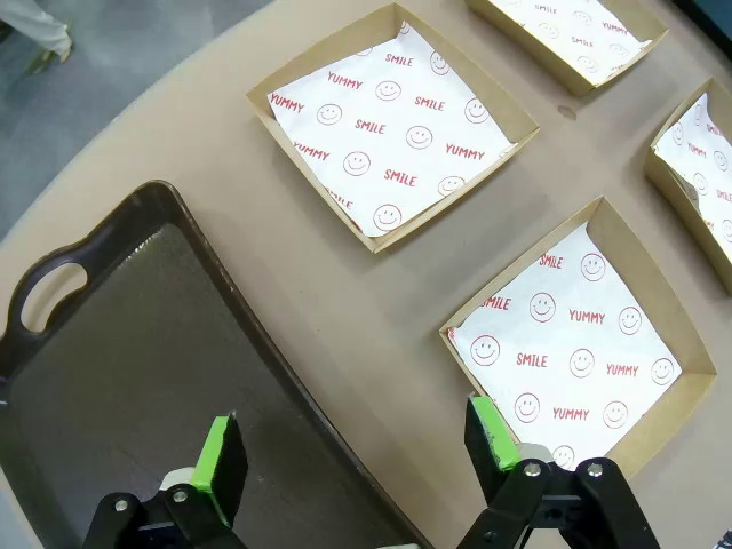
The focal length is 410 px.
Q1. Find the depth of the point at x=662, y=174. No need to be exact.
A1. approximately 0.22 meters

Q2. What depth does the camera see the point at x=544, y=361 at? No need to be exact.
A2. approximately 0.23 meters

Q3. Need the farther of the point at x=112, y=108 and the point at x=550, y=249 from the camera.
A3. the point at x=112, y=108

Q4. Depth reading at the point at x=150, y=376? No need to be exact.
A4. approximately 0.25 meters

Q5. What's the camera's distance to the point at x=237, y=142? No need to be exact.
A5. approximately 0.28 meters

